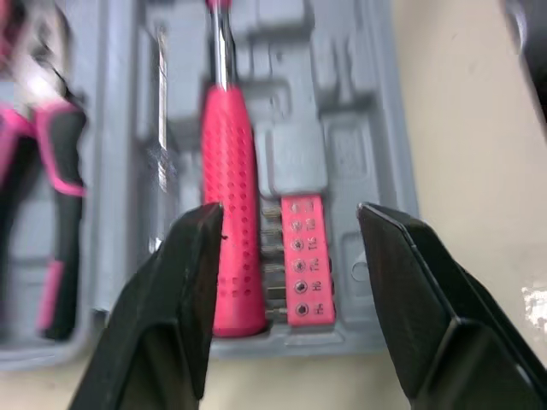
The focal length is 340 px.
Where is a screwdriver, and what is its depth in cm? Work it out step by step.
Position in the image: (226, 140)
Endpoints: (204, 169), (255, 166)
Span in pixels = sqrt((255 - 204)^2 + (169 - 166)^2) = 51 px
True span: about 2.1 cm
Distance from the camera = focal length * true span / span in pixels = 340 * 2.1 / 51 = 14.0 cm
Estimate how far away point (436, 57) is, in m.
0.159
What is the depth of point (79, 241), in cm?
13.1
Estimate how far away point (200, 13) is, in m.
0.156
